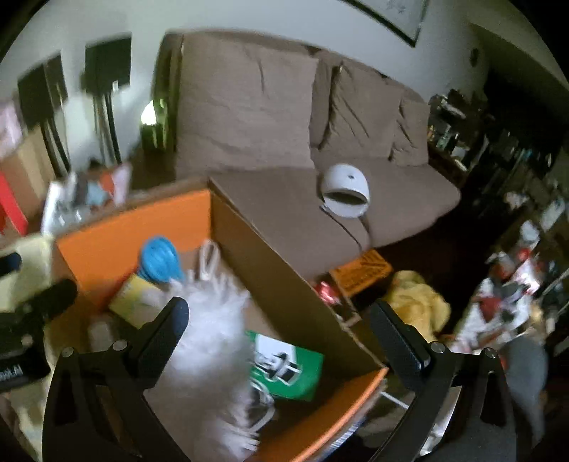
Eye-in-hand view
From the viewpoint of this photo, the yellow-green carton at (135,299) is 0.195 m away.
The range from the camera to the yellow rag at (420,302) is 0.550 m.
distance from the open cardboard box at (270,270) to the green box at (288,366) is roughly 0.105 m
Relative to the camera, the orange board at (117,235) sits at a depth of 0.223 m.
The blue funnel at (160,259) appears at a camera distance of 0.248 m.
